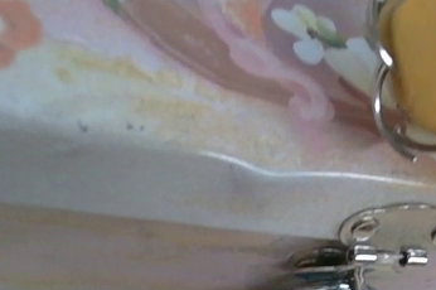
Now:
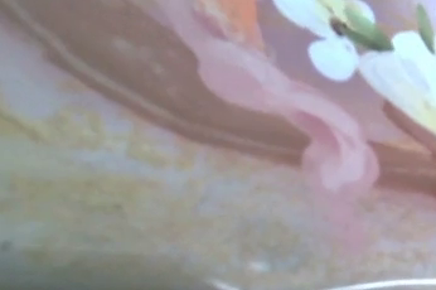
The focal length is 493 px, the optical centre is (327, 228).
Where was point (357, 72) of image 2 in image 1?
moved
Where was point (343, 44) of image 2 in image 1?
moved
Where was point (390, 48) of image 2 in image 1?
moved
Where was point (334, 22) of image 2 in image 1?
moved
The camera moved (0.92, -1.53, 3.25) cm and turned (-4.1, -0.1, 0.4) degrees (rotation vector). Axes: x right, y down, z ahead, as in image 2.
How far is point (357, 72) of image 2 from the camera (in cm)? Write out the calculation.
In image 1: it moved, so can't triangulate
Estimated depth ≈ 4.7 cm
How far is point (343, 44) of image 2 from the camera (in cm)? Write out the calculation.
In image 1: it moved, so can't triangulate
Estimated depth ≈ 4.8 cm
